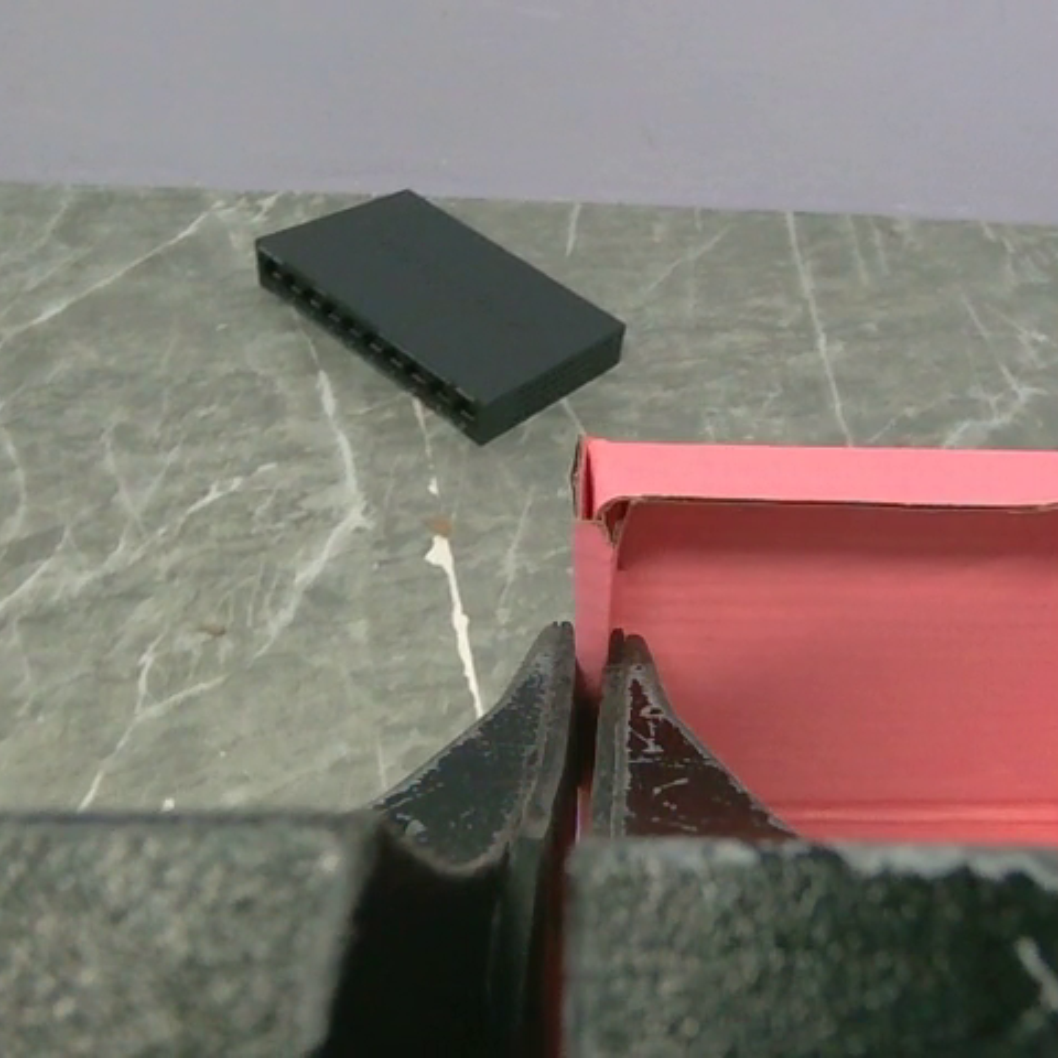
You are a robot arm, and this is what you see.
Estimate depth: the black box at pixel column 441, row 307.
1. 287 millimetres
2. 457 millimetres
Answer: 2. 457 millimetres
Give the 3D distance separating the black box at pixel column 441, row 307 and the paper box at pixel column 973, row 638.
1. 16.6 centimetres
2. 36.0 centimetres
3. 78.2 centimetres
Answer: 2. 36.0 centimetres
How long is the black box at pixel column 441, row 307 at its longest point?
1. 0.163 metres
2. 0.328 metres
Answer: 1. 0.163 metres
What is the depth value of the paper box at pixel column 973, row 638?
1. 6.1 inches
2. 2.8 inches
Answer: 1. 6.1 inches
